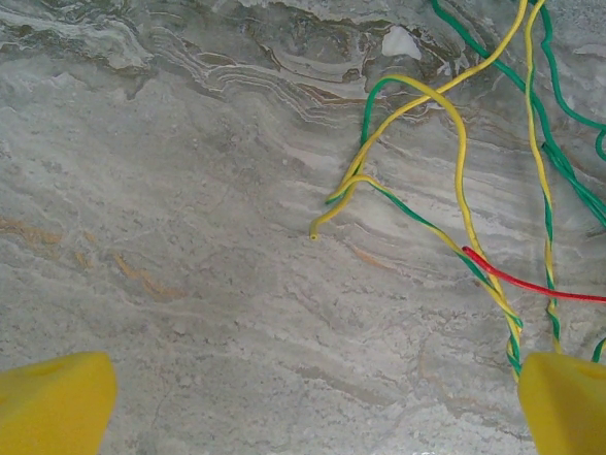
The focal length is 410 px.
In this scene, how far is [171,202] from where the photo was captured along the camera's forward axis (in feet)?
0.572

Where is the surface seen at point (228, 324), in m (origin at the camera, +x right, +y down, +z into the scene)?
(-0.032, 0.041, 0.172)

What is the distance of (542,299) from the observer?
7.98 inches

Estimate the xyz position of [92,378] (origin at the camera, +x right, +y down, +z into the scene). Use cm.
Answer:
(-4.5, 3.2, 8.7)

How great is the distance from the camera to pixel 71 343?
160mm

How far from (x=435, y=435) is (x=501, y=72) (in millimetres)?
188

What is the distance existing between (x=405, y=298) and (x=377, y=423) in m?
0.056

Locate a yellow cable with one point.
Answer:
[462,151]

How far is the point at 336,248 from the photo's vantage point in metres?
0.186

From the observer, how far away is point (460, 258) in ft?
0.646

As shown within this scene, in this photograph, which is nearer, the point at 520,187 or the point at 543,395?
the point at 543,395

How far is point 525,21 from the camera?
0.224 m

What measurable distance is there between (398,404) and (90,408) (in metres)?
0.136

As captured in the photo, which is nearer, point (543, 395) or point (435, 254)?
point (543, 395)

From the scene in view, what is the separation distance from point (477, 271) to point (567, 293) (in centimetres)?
5.1

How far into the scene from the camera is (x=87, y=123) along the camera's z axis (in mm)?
172

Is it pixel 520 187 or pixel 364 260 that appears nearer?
pixel 364 260

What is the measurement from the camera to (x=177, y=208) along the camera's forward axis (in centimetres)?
17.5
